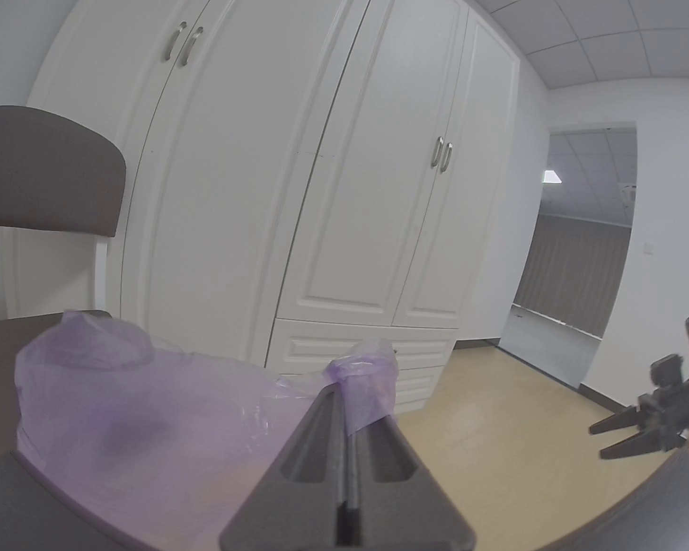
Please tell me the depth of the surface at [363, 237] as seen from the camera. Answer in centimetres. 69.4 centimeters
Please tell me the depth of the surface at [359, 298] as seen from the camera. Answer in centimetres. 74.8 centimeters
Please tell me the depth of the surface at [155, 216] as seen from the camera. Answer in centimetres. 46.0 centimeters
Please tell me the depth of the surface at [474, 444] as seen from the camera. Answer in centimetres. 87.7 centimeters
